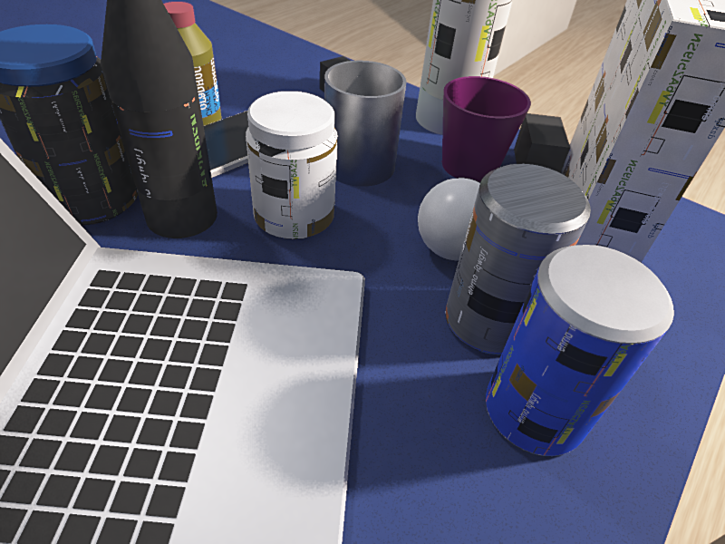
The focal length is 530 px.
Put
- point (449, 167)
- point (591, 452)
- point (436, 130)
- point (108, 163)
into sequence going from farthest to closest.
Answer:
point (436, 130), point (449, 167), point (108, 163), point (591, 452)

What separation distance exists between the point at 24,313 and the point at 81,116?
0.477 ft

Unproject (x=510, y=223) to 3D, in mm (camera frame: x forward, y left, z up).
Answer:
(297, -83, 27)

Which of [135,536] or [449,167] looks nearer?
[135,536]

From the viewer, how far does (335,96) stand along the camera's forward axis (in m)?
0.455

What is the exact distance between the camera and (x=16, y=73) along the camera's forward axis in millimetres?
348

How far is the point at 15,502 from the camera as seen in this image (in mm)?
274

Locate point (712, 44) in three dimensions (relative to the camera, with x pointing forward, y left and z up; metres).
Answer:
(0.302, -0.200, 0.130)

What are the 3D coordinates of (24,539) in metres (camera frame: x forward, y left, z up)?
(0.262, 0.167, -0.133)

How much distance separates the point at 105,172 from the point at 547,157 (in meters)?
0.397

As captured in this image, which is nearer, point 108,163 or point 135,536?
point 135,536

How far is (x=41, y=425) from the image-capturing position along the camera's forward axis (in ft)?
0.998

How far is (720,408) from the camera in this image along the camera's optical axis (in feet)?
3.687

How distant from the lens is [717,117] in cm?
32.7

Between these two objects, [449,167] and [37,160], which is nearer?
[37,160]

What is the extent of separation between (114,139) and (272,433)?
267mm

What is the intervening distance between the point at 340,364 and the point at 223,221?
186 mm

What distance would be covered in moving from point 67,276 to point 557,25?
2684 millimetres

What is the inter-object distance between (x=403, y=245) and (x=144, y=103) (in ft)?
0.742

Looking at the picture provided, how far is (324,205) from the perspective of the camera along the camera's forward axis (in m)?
0.433

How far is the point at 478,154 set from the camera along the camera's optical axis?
1.635 ft

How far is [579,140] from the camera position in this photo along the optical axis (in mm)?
495

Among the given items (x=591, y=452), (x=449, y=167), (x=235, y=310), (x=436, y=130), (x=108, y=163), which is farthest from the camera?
(x=436, y=130)
